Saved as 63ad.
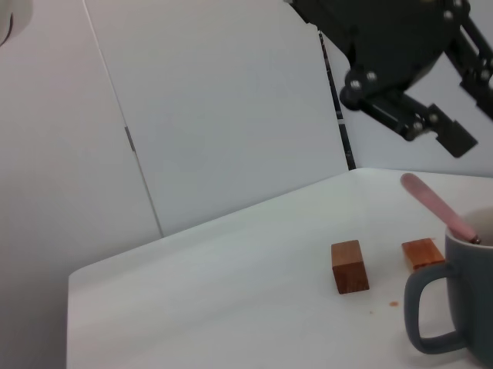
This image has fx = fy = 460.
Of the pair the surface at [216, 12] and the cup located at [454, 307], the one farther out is the surface at [216, 12].
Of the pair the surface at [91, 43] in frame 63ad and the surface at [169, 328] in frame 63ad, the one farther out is the surface at [91, 43] in frame 63ad.
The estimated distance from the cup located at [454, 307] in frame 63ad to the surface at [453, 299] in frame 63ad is 5 mm.
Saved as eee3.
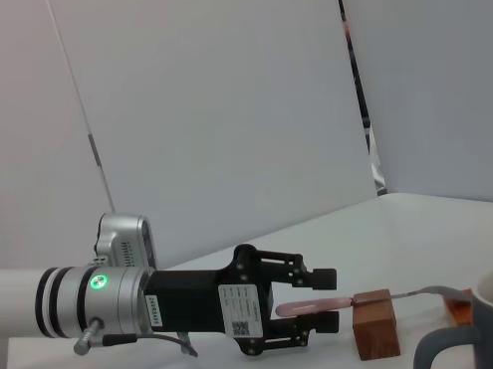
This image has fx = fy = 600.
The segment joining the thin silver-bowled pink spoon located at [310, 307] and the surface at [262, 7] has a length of 535 mm.
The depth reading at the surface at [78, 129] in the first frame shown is 788 mm.
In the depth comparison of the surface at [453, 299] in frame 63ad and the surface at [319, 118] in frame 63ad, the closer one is the surface at [453, 299] in frame 63ad.
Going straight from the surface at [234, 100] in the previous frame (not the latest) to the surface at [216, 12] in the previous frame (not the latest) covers 157 mm.
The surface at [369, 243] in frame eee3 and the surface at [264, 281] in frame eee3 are 321 mm apart.
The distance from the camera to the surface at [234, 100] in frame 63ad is 873 mm.
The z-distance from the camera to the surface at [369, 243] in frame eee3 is 741 mm.
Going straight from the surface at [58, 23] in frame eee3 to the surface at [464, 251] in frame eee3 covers 569 mm.
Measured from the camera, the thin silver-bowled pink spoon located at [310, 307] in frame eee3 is 479 mm away.
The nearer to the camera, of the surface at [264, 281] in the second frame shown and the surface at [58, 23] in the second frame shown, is the surface at [264, 281] in the second frame shown.
